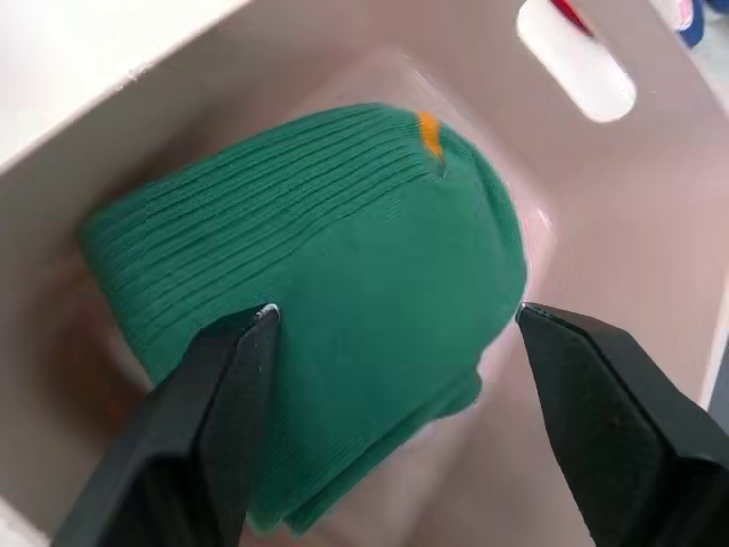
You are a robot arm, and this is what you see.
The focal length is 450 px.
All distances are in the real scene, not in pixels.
Find the distance between pixel 643,418 and pixel 542,328.
Answer:
Roughly 3 centimetres
Is the distance from the camera to pixel 641,81 smaller than the distance from the camera to pixel 542,328? Write 1 for yes and 0 for no.
Answer:
0
depth from camera for pixel 155,267
Answer:
Roughly 10 centimetres
